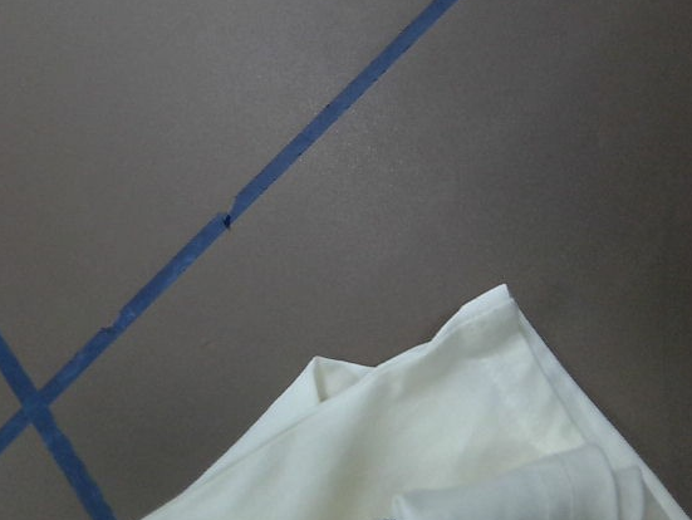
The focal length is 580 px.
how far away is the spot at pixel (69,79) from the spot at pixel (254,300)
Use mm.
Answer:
199
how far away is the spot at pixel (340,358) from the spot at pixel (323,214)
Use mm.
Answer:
69
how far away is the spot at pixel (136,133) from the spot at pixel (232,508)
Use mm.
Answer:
205
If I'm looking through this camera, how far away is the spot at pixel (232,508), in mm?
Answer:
230
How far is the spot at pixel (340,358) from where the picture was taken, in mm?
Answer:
247
